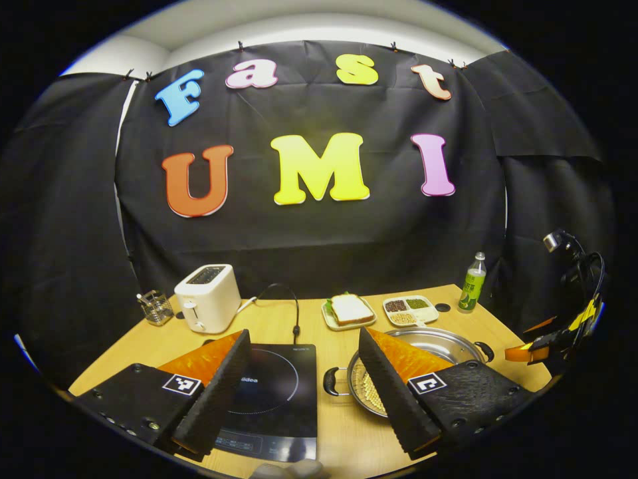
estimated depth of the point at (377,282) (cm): 78
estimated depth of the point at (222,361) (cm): 9
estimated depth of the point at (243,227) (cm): 71
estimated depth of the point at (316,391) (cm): 27
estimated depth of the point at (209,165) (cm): 66
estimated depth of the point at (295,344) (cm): 45
